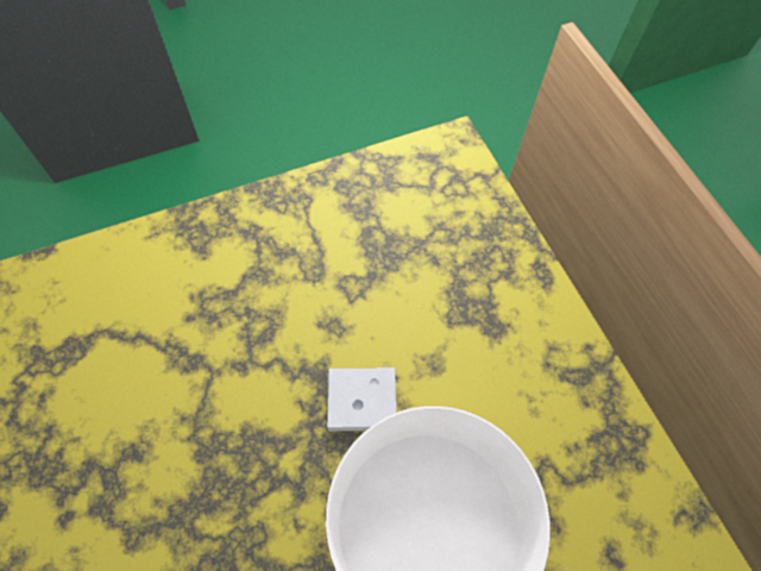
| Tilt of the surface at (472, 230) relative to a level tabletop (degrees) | 0 degrees |
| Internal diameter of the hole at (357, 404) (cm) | 1.5 centimeters |
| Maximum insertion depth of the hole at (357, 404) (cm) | 0.7 centimeters |
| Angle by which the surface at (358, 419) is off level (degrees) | 0 degrees |
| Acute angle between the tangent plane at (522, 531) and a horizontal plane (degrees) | 82 degrees |
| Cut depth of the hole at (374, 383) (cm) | 0.4 centimeters |
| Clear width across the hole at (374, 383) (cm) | 1.4 centimeters |
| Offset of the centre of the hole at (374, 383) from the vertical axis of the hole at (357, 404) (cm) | 3.7 centimeters |
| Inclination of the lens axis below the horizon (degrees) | 63 degrees |
